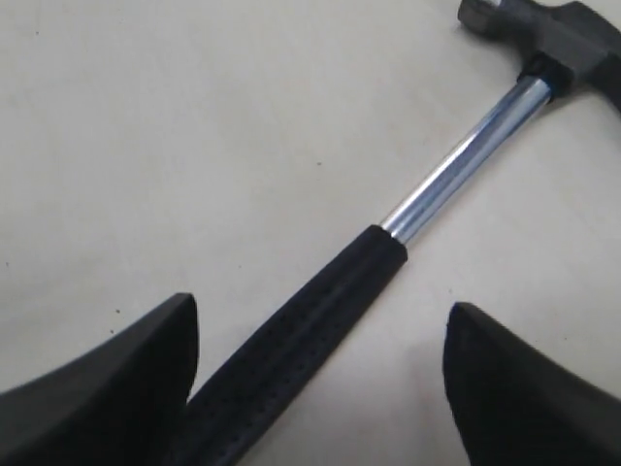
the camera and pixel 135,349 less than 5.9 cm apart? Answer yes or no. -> no
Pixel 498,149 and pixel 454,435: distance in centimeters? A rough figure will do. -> 10 cm or so.
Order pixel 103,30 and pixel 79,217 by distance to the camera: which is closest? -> That would be pixel 79,217.
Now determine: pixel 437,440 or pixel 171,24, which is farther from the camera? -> I'd go with pixel 171,24.
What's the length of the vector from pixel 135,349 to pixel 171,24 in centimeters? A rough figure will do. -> roughly 18 cm
